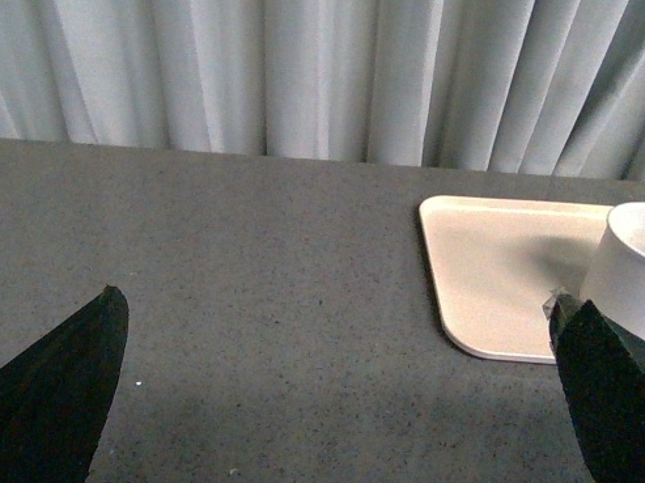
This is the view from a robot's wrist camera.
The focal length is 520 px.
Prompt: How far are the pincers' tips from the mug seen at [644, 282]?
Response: ~0.347 m

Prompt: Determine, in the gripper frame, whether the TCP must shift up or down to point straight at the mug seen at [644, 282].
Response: down

